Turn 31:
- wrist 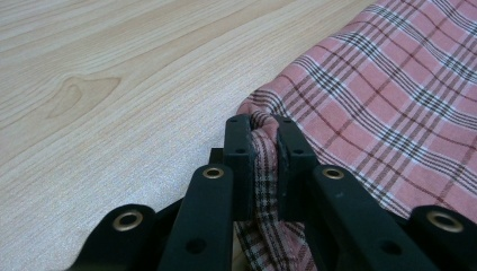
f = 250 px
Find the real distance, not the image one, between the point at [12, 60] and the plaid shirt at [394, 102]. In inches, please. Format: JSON {"value_in": 7.8}
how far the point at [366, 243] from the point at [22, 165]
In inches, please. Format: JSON {"value_in": 5.2}
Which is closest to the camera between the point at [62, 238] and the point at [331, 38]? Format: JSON {"value": "point at [62, 238]"}
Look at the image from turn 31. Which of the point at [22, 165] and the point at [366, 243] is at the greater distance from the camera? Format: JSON {"value": "point at [22, 165]"}
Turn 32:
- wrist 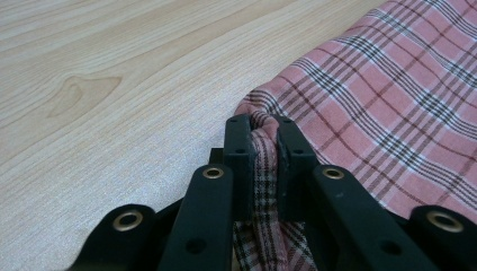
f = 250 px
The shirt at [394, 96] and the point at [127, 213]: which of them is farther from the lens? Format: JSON {"value": "shirt at [394, 96]"}
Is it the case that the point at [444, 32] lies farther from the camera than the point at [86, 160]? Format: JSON {"value": true}
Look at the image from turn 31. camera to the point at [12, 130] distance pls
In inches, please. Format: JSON {"value_in": 4.4}
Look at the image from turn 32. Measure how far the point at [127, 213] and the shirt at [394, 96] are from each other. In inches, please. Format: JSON {"value_in": 4.7}
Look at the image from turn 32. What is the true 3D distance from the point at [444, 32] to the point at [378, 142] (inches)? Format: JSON {"value_in": 3.8}
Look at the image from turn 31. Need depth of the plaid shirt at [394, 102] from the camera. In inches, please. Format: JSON {"value_in": 4.4}
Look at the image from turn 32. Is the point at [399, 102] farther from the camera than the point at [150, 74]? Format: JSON {"value": false}
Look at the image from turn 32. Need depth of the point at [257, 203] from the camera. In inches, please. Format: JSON {"value_in": 3.3}
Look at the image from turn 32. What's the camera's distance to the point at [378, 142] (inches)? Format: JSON {"value_in": 4.0}
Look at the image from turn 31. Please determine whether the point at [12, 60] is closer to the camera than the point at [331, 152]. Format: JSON {"value": false}
